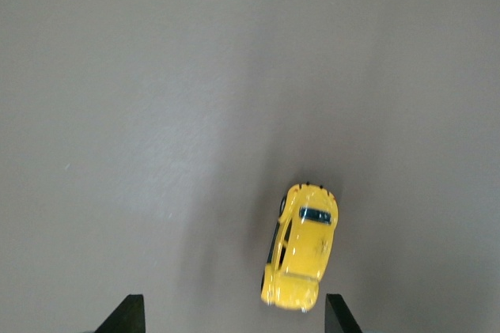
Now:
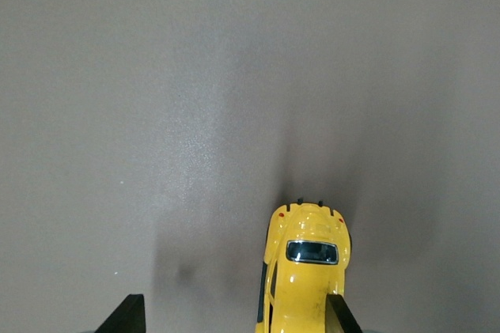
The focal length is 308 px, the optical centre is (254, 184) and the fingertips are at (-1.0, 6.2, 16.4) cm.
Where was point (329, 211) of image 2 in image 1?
[326, 192]
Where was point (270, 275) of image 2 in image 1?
[284, 228]
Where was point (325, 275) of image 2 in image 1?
[322, 231]
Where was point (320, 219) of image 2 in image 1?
[320, 196]
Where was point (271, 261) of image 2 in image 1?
[286, 220]
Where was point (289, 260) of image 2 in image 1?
[299, 219]
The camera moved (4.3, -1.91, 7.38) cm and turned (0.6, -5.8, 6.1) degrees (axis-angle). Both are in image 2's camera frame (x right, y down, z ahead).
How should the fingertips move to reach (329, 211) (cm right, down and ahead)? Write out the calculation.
In image 1: (326, 192)
Lens distortion: small
Corrected for the turn = (326, 192) rotated by (-0.6, 5.8, -6.1) degrees = (360, 186)
Disparity in x = 360 - 329 = 31 px
Pixels from centre = 360 - 254 = 106 px
Depth = (focal length * move right - pixels from centre * move ahead) / disparity = (308 * 4.3 - 106 * 7.38) / 31 = (1324.4 - 782.28) / 31 = 542.12 / 31 = 17.5 cm
Right of the camera = (x - centre x) * depth / focal length = (329 - 254) * 17.5 / 308 = 4.3 cm
Down from the camera = (y - centre y) * depth / focal length = (211 - 184) * 17.5 / 308 = 1.5 cm
From the fingertips = (right, down, depth) - fingertips = (4.3, 1.5, 17.5) - (-1.0, 6.2, 16.4) = (5.3, -4.7, 1.1) cm
If I closed now, would that point be between the fingertips? no
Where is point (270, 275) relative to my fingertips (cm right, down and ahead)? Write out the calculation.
In image 1: (284, 228)
Lens distortion: small
Corrected for the turn = (284, 228) rotated by (-0.6, 5.8, -6.1) degrees = (321, 227)
Disparity in x = 321 - 270 = 51 px
Pixels from centre = 321 - 254 = 67 px
Depth = (focal length * move right - pixels from centre * move ahead) / disparity = (308 * 4.3 - 67 * 7.38) / 51 = (1324.4 - 494.46) / 51 = 829.94 / 51 = 16.3 cm
Right of the camera = (x - centre x) * depth / focal length = (270 - 254) * 16.3 / 308 = 0.8 cm
Down from the camera = (y - centre y) * depth / focal length = (275 - 184) * 16.3 / 308 = 4.8 cm
From the fingertips = (right, down, depth) - fingertips = (0.8, 4.8, 16.3) - (-1.0, 6.2, 16.4) = (1.8, -1.4, -0.1) cm
If I closed now, would that point be between the fingertips? maybe
